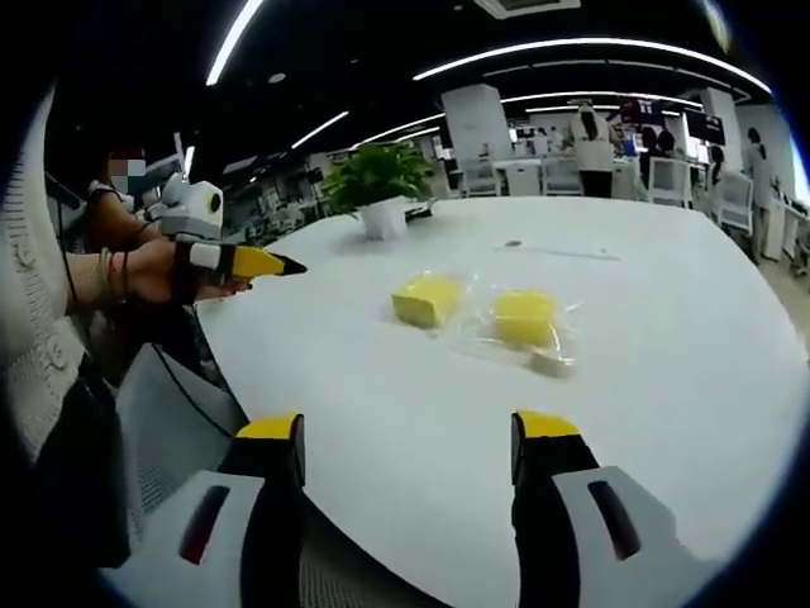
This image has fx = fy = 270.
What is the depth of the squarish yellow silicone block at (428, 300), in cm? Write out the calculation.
Physical size ≈ 10.3 cm
Edge pixels: (392, 300), (460, 300)
Apparent size = 460 - 392 = 68 px
Depth = focal length * physical size / apparent size = 270 * 10.3 / 68 = 40.9 cm
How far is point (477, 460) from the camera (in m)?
0.193
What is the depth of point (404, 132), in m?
5.104
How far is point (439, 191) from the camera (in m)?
4.797
